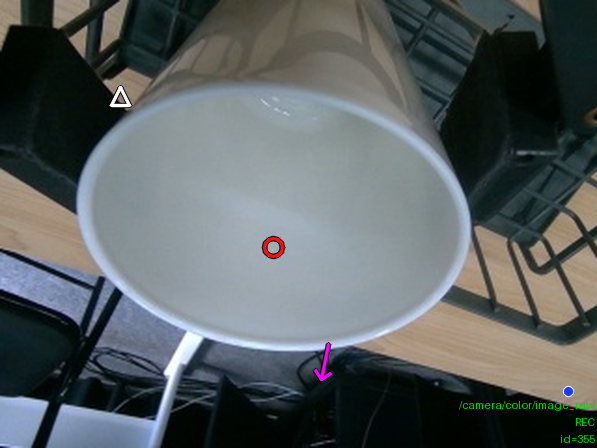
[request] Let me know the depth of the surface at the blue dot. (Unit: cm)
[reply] approximately 43.4 centimeters
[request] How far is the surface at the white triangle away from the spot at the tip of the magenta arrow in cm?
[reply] approximately 167.6 centimeters
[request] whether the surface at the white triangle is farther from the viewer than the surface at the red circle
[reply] yes
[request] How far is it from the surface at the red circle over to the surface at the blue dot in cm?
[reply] approximately 48.8 centimeters
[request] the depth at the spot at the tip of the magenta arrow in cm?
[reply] approximately 171.9 centimeters
